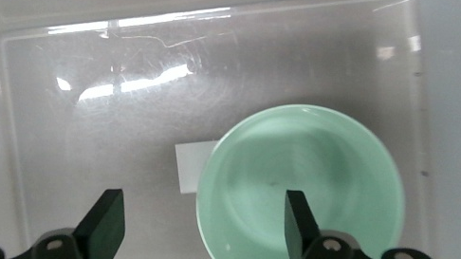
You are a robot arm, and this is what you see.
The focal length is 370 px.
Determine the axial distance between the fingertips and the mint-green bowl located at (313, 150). Approx. 0.088 meters
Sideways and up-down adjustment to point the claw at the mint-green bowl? Right 0.069 meters and up 0.007 meters
